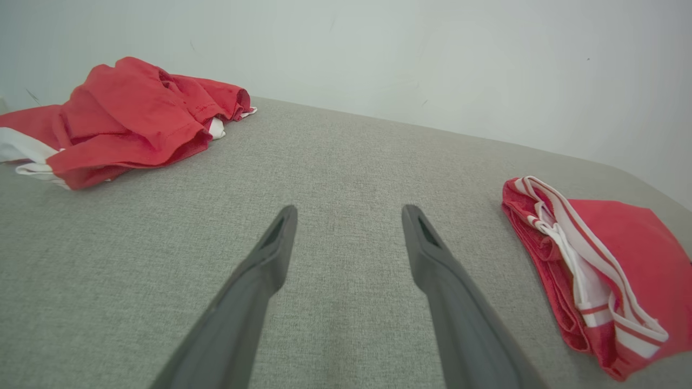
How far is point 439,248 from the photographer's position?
82 mm

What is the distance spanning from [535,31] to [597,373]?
71.5cm

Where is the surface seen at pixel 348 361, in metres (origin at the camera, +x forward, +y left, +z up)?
(0.152, -0.003, -0.091)

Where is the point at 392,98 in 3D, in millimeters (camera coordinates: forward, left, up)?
(660, -123, 274)

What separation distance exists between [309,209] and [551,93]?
2.541ft

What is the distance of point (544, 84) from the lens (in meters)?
0.642

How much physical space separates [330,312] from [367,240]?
0.211 ft

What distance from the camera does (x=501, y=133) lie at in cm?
71.6

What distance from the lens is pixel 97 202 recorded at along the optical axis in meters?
0.194

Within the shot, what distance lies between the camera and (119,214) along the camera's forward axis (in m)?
0.189

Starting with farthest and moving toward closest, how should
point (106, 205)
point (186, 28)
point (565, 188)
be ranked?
point (186, 28), point (565, 188), point (106, 205)

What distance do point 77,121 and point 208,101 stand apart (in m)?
0.120

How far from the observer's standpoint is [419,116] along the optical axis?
2.258ft

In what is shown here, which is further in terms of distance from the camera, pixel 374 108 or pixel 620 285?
pixel 374 108

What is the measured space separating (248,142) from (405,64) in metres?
0.491

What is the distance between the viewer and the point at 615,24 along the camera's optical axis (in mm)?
564

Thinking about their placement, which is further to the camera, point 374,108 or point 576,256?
point 374,108

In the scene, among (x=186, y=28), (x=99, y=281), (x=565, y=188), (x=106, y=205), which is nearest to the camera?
(x=99, y=281)

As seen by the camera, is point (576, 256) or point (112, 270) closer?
point (112, 270)

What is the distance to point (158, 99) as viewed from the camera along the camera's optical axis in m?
0.248

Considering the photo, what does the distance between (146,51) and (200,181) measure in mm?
598

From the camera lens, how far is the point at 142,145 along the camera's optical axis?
0.753 feet

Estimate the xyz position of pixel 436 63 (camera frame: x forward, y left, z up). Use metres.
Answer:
(0.614, -0.220, 0.341)
